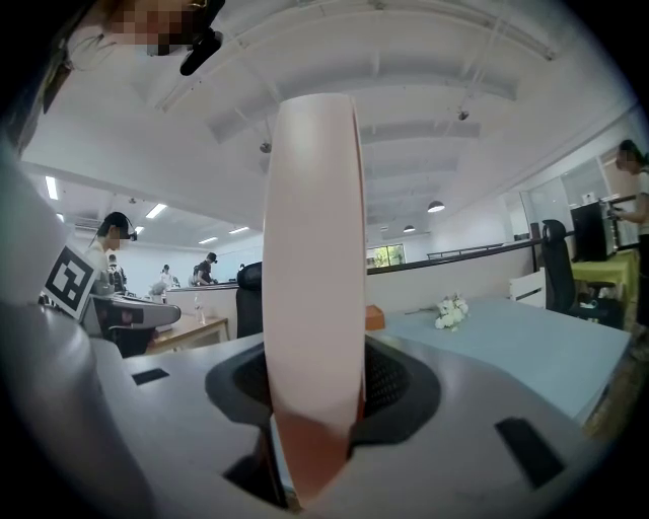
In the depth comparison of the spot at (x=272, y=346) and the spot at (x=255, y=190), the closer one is the spot at (x=272, y=346).
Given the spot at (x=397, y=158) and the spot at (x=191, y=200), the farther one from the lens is the spot at (x=397, y=158).
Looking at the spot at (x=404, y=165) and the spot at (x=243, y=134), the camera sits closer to the spot at (x=243, y=134).
